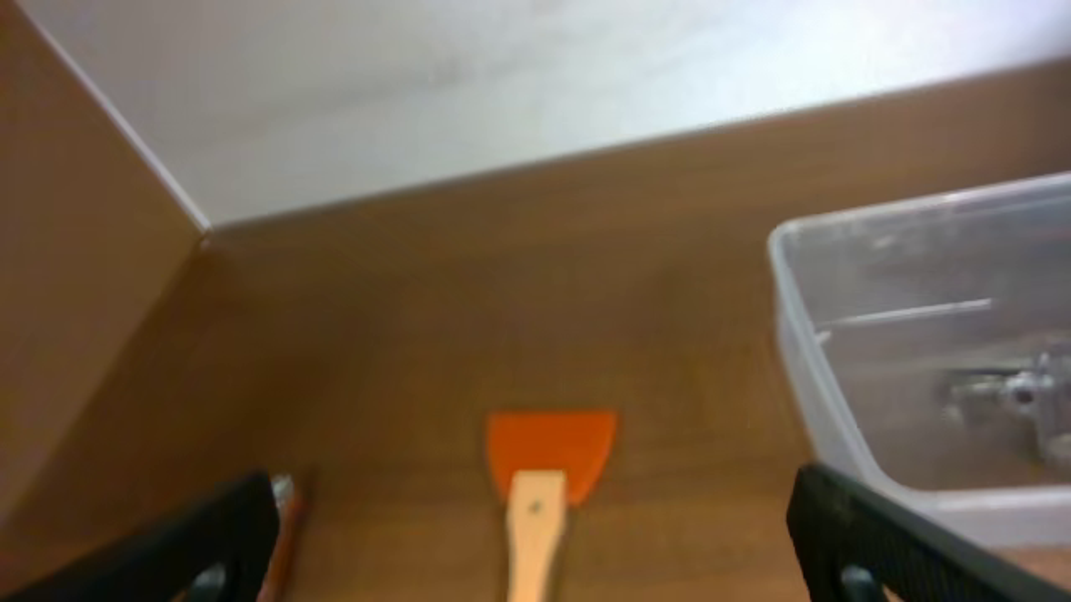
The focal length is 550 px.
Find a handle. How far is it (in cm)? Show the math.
Location: (538, 487)
Edge pixels: (509, 535), (561, 535)
Size in pixels = 561 - 509 = 52 px
Real size ≈ 3.2 cm
Depth = focal length · real size / size in pixels = 550 · 3.2 / 52 = 33.8 cm
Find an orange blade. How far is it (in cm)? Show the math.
Location: (538, 440)
Edge pixels: (489, 458), (606, 458)
Size in pixels = 606 - 489 = 117 px
Real size ≈ 8.4 cm
Depth = focal length · real size / size in pixels = 550 · 8.4 / 117 = 39.5 cm
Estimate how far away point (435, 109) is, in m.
0.608
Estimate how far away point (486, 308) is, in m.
0.502
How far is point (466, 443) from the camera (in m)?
0.409
